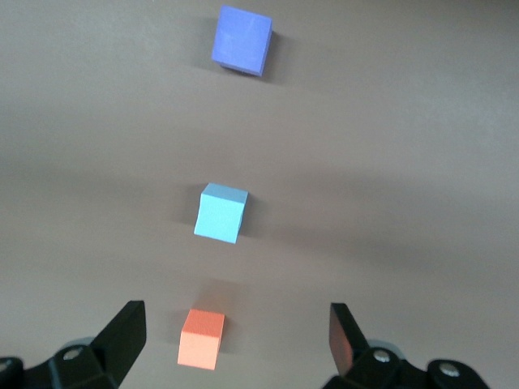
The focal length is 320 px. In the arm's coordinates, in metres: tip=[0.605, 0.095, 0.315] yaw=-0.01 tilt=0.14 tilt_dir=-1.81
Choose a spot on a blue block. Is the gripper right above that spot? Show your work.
Blue block: pixel (244, 32)
Spot straight below the gripper: (259, 181)
Error right in the picture ≈ -0.013 m
Error up in the picture ≈ 0.191 m
Picture right, in the arm's axes = (cos(yaw), sin(yaw)) = (cos(-0.01), sin(-0.01)) = (1.000, -0.010)
Picture up, in the arm's axes = (-sin(yaw), cos(yaw)) = (0.010, 1.000)
Move = error right * picture right + error up * picture up = -0.013 * (1.000, -0.010) + 0.191 * (0.010, 1.000) = (-0.011, 0.191) m
New position = tip + move = (0.605, 0.095) + (-0.011, 0.191) = (0.594, 0.286) m
Length of the move = sqrt((-0.011)^2 + 0.191^2) = 0.191 m
Lined up (within 0.02 m)? 0.191 >= 0.02, so no
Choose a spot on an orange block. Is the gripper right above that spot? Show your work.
Orange block: pixel (200, 336)
Spot straight below the gripper: (259, 181)
Error right in the picture ≈ -0.093 m
Error up in the picture ≈ -0.236 m
Picture right, in the arm's axes = (cos(yaw), sin(yaw)) = (cos(-0.01), sin(-0.01)) = (1.000, -0.010)
Picture up, in the arm's axes = (-sin(yaw), cos(yaw)) = (0.010, 1.000)
Move = error right * picture right + error up * picture up = -0.093 * (1.000, -0.010) + (-0.236) * (0.010, 1.000) = (-0.095, -0.235) m
New position = tip + move = (0.605, 0.095) + (-0.095, -0.235) = (0.510, -0.140) m
Length of the move = sqrt((-0.095)^2 + (-0.235)^2) = 0.253 m
Lined up (within 0.02 m)? 0.253 >= 0.02, so no
